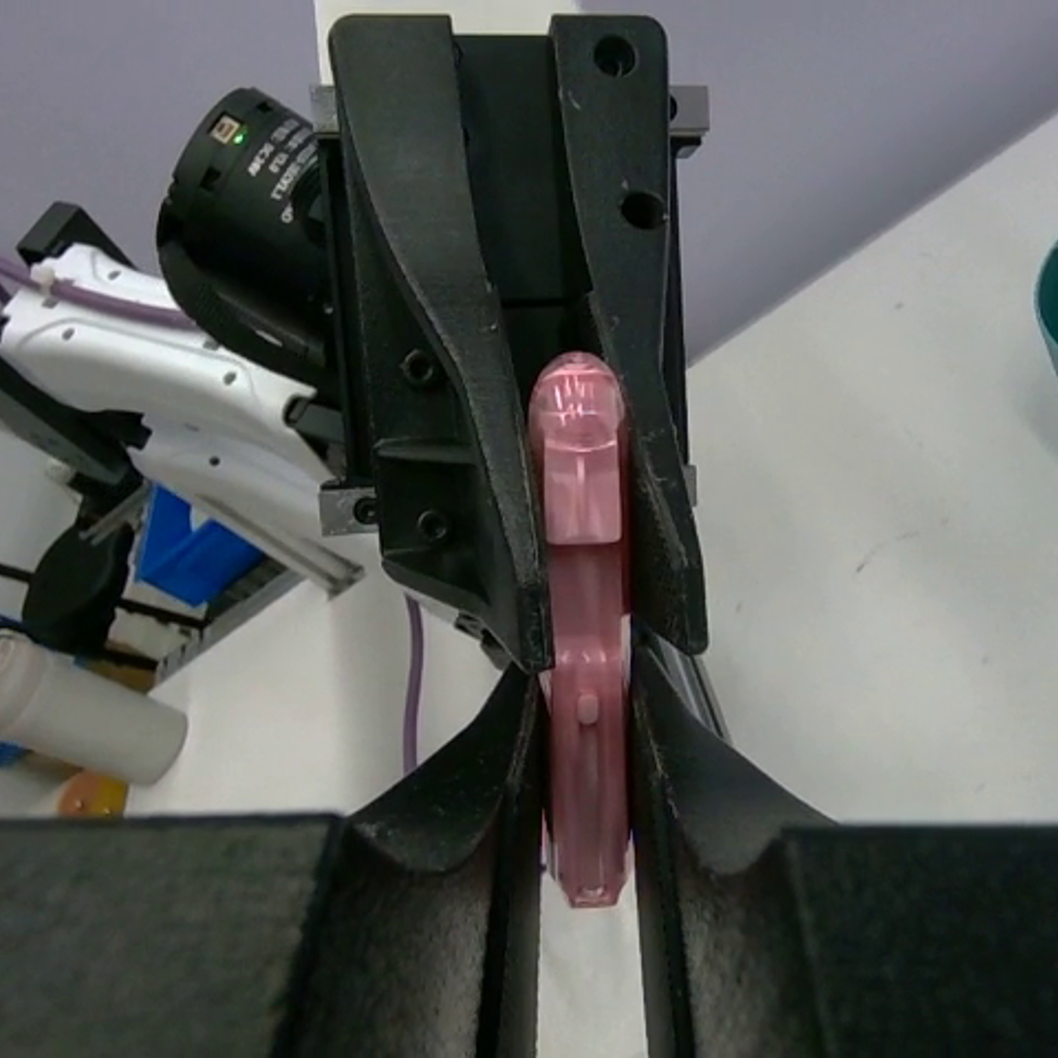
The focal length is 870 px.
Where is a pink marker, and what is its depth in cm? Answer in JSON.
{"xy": [574, 408], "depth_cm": 11.5}
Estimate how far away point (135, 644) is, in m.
2.15
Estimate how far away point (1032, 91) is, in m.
0.66
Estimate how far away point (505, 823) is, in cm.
8.0
